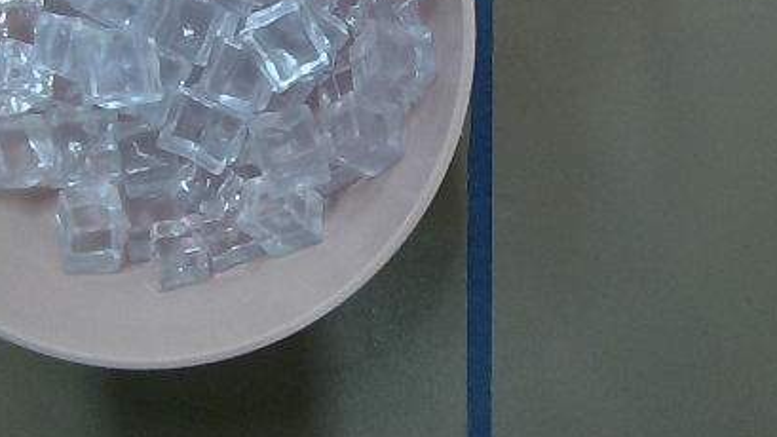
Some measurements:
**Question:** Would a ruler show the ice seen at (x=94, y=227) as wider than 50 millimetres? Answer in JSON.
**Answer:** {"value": false}

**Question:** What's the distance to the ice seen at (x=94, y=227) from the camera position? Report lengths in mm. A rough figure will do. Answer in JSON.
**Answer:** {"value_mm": 314}

